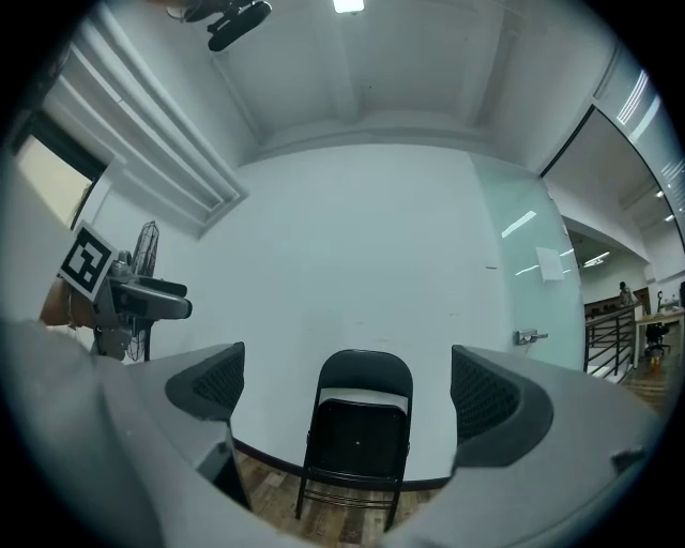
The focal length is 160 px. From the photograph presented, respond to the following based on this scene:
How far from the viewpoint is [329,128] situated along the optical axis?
1535 mm

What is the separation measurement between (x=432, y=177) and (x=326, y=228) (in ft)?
2.865

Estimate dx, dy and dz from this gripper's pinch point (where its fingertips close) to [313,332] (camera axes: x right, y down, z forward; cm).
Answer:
(-15.6, 27.8, 72.8)

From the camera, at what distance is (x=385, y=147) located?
3.815ft

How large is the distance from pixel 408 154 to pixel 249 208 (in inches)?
54.39

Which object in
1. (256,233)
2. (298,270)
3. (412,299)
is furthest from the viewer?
(256,233)

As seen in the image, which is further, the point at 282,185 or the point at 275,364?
the point at 282,185

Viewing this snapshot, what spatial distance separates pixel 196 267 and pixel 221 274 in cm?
38.0

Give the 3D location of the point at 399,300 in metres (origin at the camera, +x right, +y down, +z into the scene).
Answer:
(0.296, 0.153, 0.815)

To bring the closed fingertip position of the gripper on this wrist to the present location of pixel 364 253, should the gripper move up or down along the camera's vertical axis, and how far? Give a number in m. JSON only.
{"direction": "up", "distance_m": 0.156}

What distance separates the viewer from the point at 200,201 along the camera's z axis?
1.211 metres

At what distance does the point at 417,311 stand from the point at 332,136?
76.07 inches

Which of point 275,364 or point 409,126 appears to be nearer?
point 275,364

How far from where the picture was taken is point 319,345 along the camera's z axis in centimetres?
80.9

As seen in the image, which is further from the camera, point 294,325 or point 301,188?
point 301,188

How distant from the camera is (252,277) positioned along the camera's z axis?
997 mm

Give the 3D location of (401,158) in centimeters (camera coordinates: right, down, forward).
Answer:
(46.6, -89.3, 109.7)

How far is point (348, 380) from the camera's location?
0.686 metres

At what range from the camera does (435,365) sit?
27.08 inches

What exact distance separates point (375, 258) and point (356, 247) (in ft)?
0.408

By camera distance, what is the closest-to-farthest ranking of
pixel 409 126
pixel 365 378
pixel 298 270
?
pixel 365 378 < pixel 298 270 < pixel 409 126

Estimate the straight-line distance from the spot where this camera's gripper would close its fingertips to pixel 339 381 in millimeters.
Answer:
749

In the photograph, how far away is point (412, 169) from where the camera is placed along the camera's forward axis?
1.051m

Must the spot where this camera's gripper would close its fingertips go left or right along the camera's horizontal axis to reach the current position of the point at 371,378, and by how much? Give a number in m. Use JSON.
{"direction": "right", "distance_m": 0.142}

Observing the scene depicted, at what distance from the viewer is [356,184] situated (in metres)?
1.076

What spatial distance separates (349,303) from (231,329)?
0.802 m

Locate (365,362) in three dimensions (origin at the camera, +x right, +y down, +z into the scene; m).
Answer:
(0.107, 0.439, 0.714)
